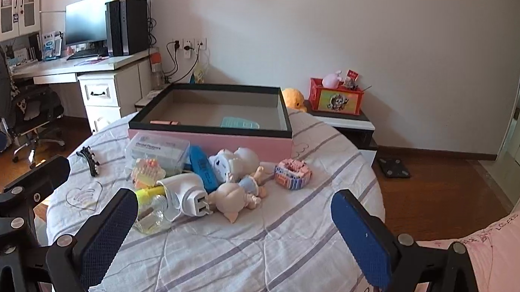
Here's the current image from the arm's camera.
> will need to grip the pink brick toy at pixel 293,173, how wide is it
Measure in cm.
That'd be about 5.4 cm.
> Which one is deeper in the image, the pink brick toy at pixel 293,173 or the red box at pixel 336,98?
Looks like the red box.
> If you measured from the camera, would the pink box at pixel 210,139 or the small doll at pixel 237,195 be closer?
Closer: the small doll
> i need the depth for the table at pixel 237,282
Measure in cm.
18.7 cm.
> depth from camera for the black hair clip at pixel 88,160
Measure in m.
Roughly 0.342 m.
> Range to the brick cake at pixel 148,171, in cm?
Depth: 28.5 cm.
